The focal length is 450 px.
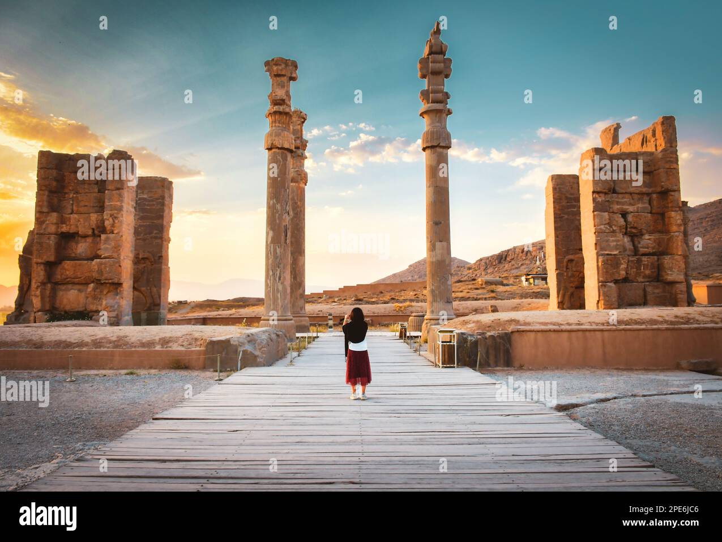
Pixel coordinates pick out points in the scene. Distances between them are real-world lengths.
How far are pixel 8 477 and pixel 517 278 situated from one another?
163 ft

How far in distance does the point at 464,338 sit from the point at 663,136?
8.25 metres

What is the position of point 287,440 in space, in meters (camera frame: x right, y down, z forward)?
(-0.71, 1.65, 4.41)

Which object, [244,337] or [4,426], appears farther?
[244,337]

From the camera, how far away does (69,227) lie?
41.8ft

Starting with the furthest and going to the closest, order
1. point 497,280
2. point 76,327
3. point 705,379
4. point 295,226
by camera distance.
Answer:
point 497,280
point 295,226
point 76,327
point 705,379

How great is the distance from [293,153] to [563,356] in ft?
36.0

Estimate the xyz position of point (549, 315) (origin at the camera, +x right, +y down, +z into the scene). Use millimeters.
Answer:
(4223, 997, 10183)

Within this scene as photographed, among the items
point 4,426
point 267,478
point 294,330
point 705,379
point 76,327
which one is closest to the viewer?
point 267,478

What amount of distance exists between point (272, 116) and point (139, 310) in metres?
7.51

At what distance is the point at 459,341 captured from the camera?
943cm

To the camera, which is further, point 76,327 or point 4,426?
point 76,327

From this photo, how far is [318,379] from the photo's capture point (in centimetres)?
799

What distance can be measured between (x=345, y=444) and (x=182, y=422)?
77.5 inches

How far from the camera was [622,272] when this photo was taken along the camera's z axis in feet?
38.3

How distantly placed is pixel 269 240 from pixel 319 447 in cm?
983

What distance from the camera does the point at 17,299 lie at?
1321cm

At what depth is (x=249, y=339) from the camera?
956 cm

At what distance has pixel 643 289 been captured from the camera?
39.0 ft

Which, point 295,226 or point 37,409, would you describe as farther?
point 295,226

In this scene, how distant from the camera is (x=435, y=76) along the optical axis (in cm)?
1352

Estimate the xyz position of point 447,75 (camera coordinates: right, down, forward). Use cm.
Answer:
(255, -580, 1346)

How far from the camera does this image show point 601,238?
11637 mm
